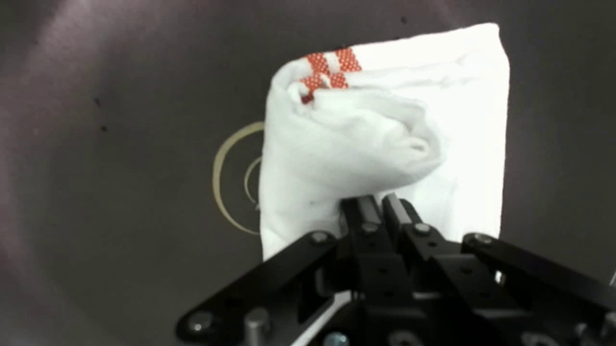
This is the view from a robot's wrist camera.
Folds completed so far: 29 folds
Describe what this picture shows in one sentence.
A black robotic gripper is at a folded white cloth with red-orange woven stripes, which lies on a dark surface with pale curved markings.
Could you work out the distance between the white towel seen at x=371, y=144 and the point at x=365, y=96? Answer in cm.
around 2.1 cm
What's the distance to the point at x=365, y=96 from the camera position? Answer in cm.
around 14.8 cm
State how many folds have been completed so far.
29 folds have been completed so far.
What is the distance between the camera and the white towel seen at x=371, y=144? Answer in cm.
around 14.6 cm
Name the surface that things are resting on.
A dark, smooth surface
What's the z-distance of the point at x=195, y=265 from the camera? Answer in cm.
around 18.2 cm
